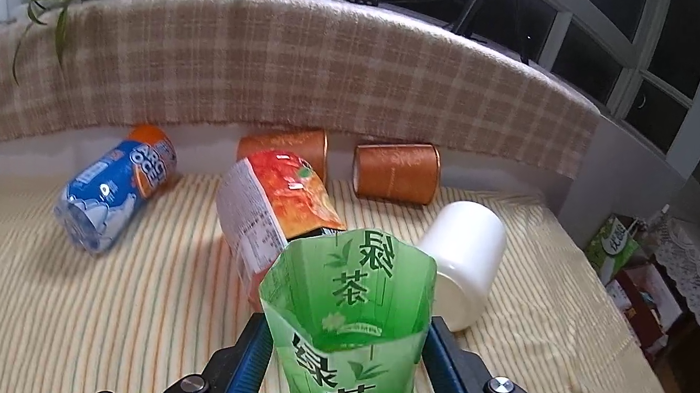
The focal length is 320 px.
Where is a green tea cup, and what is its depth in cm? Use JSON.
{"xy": [351, 359], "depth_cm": 8.6}
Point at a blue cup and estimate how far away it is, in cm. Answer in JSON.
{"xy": [115, 189], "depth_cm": 20.9}
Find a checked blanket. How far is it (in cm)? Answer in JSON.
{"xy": [264, 66], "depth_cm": 25.7}
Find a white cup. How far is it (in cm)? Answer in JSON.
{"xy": [464, 270], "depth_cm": 20.3}
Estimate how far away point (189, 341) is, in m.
0.192
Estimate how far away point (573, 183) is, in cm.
47.7
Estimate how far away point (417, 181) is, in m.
0.326
